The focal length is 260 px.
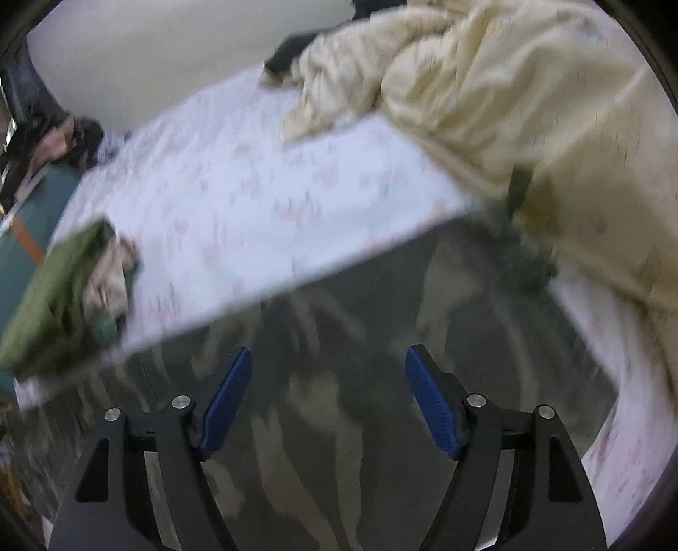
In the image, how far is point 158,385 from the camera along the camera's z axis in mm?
188

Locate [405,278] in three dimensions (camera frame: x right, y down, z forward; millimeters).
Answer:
(61, -3, 203)

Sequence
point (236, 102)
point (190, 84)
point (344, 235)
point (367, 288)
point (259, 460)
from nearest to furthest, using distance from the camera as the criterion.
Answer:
point (259, 460) → point (367, 288) → point (344, 235) → point (236, 102) → point (190, 84)

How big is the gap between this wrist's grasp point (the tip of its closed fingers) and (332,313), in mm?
71

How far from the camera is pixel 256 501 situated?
13.1 centimetres

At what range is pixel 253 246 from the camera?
0.827 ft

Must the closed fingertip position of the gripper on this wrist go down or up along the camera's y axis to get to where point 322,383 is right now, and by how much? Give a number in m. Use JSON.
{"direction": "down", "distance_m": 0.034}

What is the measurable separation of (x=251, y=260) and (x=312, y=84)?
1.324 ft

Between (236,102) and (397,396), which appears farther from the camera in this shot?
(236,102)

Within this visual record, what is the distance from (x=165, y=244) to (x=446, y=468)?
14.40 inches

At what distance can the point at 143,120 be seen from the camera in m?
0.800

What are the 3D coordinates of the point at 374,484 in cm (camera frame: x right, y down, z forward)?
(2.9, 13.2, 13.0)

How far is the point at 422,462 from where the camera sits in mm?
132

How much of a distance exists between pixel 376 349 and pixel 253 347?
0.310 feet

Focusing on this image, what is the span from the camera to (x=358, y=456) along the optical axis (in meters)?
0.142

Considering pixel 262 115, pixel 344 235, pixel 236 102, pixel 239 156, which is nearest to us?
pixel 344 235

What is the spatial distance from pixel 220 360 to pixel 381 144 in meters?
0.311

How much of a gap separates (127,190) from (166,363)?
1.555 ft

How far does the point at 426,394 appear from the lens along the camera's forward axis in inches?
3.30

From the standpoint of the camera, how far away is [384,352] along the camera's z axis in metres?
0.176

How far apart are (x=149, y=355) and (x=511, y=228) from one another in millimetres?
377

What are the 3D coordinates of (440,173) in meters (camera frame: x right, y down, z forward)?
(0.125, -0.123, 0.258)

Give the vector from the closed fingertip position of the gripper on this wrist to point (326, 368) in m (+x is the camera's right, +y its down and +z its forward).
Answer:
(-0.003, 0.024, 0.049)

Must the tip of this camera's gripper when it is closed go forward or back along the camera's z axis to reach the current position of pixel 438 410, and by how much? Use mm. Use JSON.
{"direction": "back", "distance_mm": 56}

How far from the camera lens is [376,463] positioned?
0.453 ft

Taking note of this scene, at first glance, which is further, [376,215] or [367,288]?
[376,215]

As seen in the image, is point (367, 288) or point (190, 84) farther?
point (190, 84)
